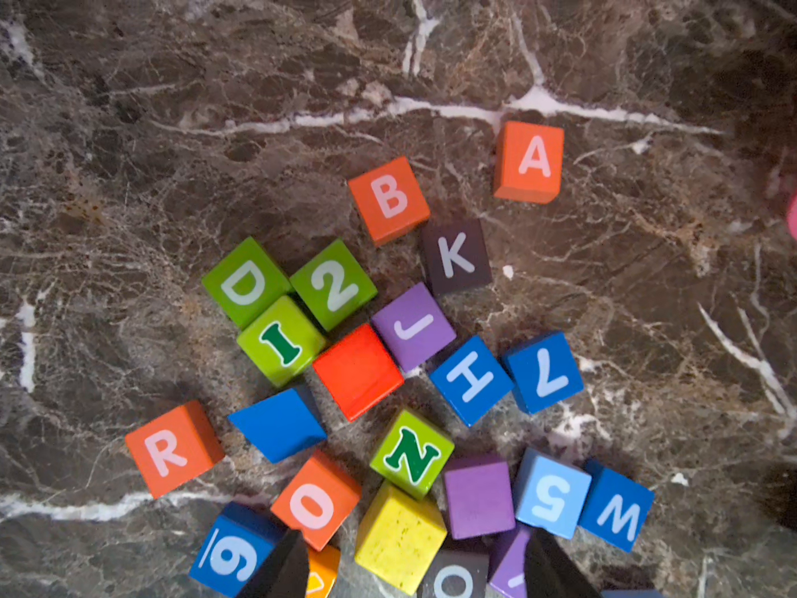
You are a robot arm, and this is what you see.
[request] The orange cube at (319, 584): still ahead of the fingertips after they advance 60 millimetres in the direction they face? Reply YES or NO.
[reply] NO
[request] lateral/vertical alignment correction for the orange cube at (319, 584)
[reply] left by 42 millimetres and down by 81 millimetres
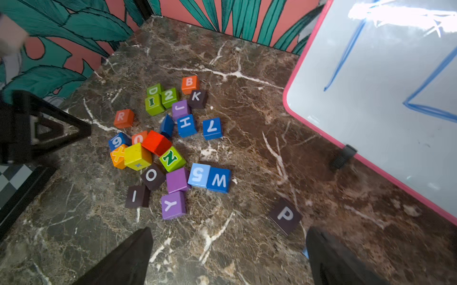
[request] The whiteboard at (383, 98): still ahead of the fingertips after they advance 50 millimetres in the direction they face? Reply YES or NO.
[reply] YES
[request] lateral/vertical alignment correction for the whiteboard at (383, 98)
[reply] right by 160 millimetres and up by 56 millimetres
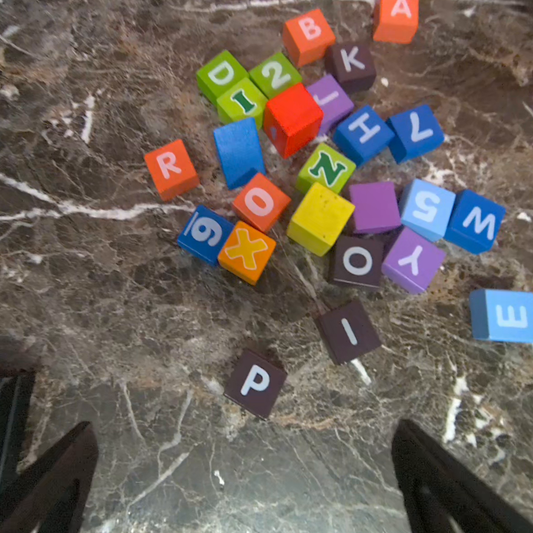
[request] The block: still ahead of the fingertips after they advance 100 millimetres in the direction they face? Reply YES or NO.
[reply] YES
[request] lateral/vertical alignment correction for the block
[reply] right by 117 millimetres and up by 139 millimetres
